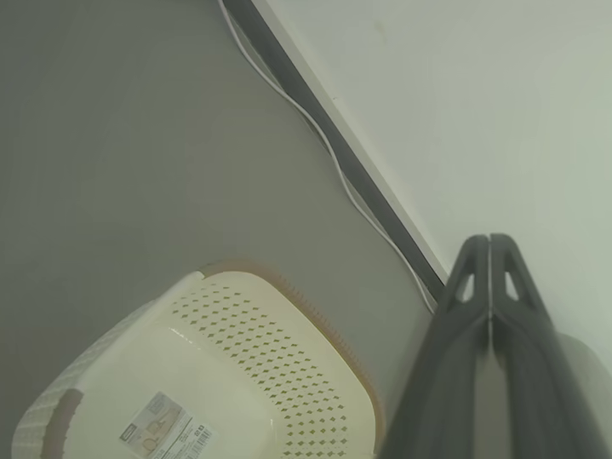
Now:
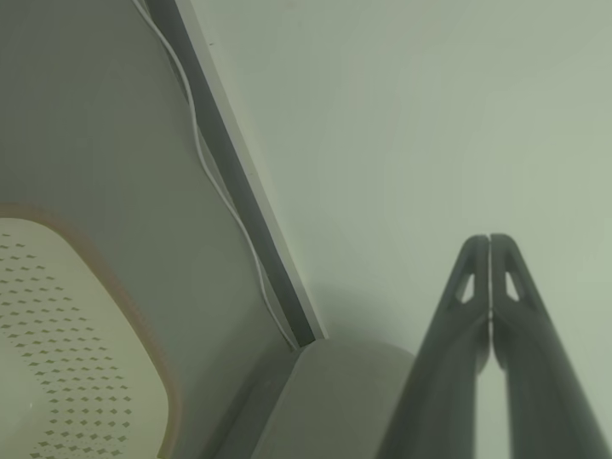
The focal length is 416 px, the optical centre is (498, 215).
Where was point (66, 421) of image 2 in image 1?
[300, 432]
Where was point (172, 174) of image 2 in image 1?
[332, 216]
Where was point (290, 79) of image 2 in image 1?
[403, 108]
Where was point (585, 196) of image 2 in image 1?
out of view
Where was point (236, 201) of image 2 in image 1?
[386, 228]
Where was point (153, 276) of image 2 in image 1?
[338, 304]
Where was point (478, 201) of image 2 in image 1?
[602, 172]
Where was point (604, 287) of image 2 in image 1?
out of view
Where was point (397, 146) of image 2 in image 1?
[509, 141]
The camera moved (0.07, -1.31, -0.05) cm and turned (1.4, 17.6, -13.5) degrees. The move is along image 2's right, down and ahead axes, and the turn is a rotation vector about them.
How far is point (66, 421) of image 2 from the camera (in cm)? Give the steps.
Match in image 1: (300, 432)
Lens distortion: too large to triangulate
Depth ≈ 39.0 cm
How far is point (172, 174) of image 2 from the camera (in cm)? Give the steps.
Match in image 1: (332, 216)
Lens distortion: too large to triangulate
Depth ≈ 60.9 cm
